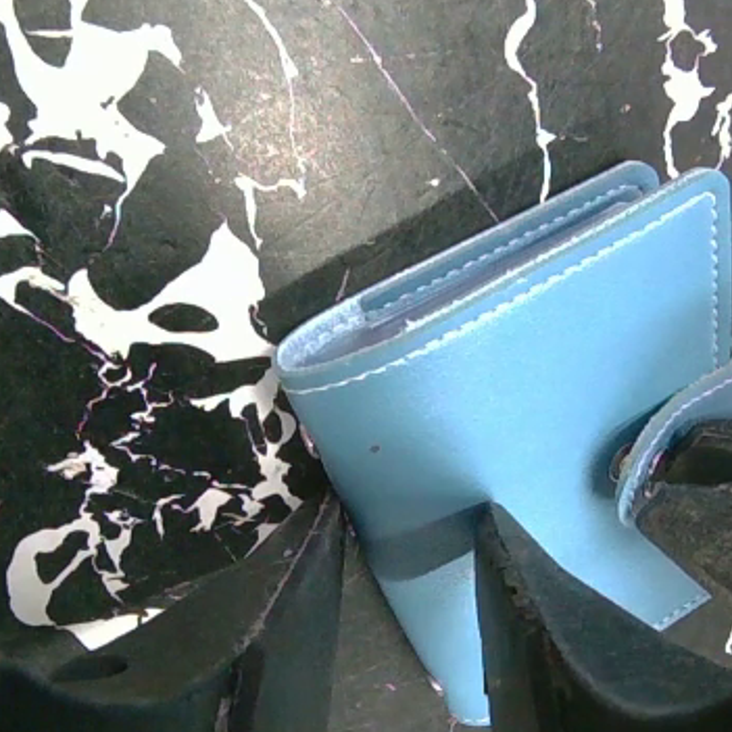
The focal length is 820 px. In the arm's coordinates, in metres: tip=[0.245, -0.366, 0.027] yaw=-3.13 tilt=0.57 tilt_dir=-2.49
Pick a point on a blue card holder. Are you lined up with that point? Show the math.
Blue card holder: at (489, 374)
Spot straight below the gripper: (406, 513)
Offset right in the image ≈ 0.009 m
Offset up in the image ≈ 0.032 m
Image right, in the arm's axes = (cos(yaw), sin(yaw)) = (cos(-3.13), sin(-3.13)) = (-1.000, -0.012)
Image up, in the arm's axes = (-sin(yaw), cos(yaw)) = (0.012, -1.000)
Move = offset right × image right + offset up × image up = 0.009 × (-1.000, -0.012) + 0.032 × (0.012, -1.000) = (-0.009, -0.032) m
Goal = tip + move = (0.245, -0.366) + (-0.009, -0.032) = (0.236, -0.398) m
Length of the move = √((-0.009)² + (-0.032)²) = 0.033 m
Lined up (within 0.02 m)? 0.033 ≥ 0.02, so no
